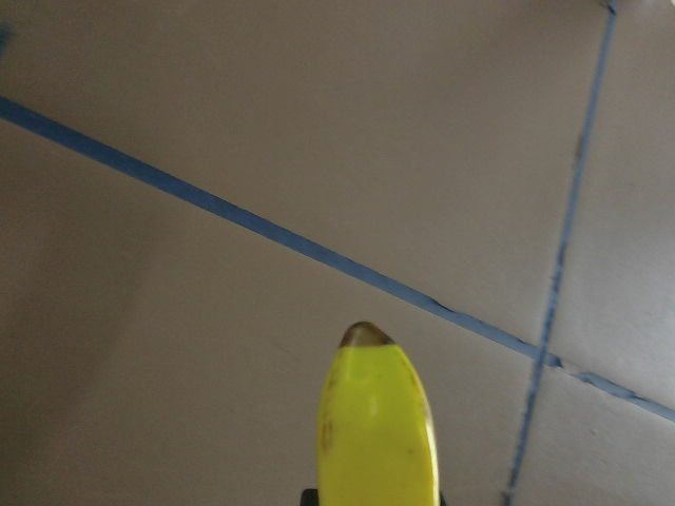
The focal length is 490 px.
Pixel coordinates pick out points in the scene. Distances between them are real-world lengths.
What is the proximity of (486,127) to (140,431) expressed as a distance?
0.315m

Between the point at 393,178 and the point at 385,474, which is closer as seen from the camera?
the point at 385,474

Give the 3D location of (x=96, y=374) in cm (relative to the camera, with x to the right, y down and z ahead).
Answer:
(-12.5, 6.2, 25.4)

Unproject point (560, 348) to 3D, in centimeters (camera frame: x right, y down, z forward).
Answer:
(18.3, 7.6, 40.4)

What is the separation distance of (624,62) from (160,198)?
17.36 inches

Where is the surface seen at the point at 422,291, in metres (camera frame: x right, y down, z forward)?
(0.059, 0.025, 0.345)

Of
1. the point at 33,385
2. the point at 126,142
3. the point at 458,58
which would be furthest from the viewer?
the point at 458,58

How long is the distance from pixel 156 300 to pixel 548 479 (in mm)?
331

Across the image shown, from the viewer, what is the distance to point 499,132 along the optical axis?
38.5cm

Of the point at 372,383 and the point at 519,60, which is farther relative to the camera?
the point at 519,60

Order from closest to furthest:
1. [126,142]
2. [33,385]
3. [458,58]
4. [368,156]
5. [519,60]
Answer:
[33,385], [126,142], [368,156], [458,58], [519,60]

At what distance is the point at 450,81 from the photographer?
36.5cm

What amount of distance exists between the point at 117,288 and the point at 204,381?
0.070 metres

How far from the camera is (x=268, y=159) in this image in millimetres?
300

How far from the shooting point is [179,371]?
272 millimetres

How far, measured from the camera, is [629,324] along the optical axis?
445 mm

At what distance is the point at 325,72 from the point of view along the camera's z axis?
319mm

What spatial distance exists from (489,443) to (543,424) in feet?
0.188

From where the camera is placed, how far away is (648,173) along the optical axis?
1.539 feet

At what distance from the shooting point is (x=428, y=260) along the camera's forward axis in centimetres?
34.9

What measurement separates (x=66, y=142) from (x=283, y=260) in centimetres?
13.2

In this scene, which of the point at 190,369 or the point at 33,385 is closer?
the point at 33,385

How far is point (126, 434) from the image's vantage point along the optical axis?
258 mm
